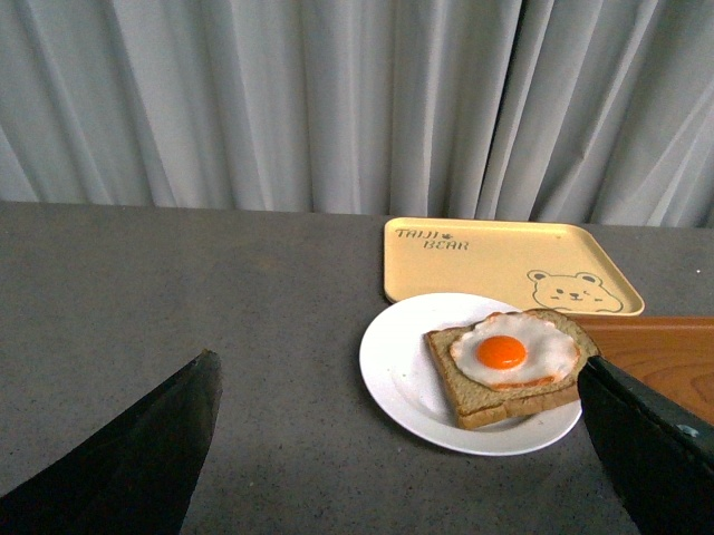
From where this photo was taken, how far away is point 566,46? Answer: 56.7cm
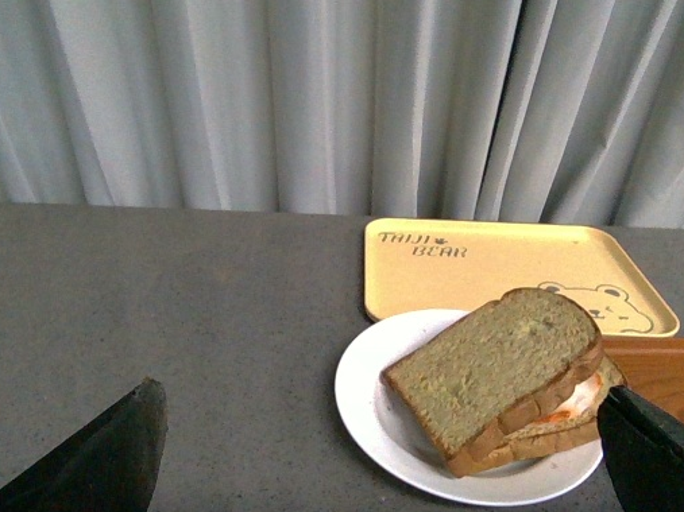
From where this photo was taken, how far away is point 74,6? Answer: 61.3cm
